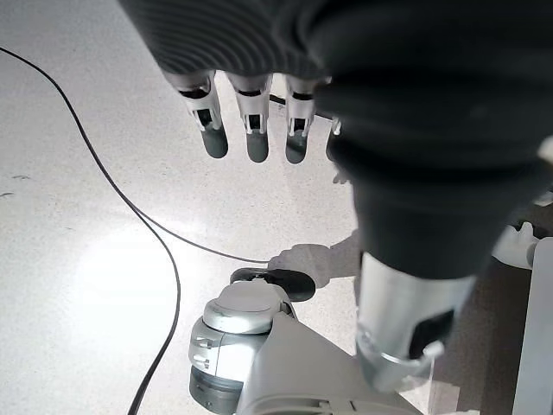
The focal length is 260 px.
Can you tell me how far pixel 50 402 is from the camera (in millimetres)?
598

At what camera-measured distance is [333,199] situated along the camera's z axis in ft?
2.133

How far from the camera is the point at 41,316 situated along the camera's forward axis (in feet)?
1.999

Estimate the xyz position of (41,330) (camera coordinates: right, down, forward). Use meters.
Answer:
(-0.521, 0.232, 0.607)

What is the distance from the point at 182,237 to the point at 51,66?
0.522 metres

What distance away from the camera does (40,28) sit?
0.655 meters

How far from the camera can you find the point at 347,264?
63.9cm

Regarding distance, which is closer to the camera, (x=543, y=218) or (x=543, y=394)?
(x=543, y=394)

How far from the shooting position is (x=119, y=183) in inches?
24.83

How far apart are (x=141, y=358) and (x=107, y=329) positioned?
100mm

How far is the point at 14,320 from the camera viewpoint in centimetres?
60.8

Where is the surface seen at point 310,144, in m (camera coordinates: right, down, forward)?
(0.097, -0.208, 0.658)

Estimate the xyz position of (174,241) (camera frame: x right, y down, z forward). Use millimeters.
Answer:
(-228, 31, 622)

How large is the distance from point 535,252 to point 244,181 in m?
0.664

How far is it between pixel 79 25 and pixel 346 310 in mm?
953

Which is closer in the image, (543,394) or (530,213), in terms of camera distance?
(543,394)

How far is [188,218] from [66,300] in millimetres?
329

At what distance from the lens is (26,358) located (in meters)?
0.603

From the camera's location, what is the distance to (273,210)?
639mm

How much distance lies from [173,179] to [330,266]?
0.430 metres
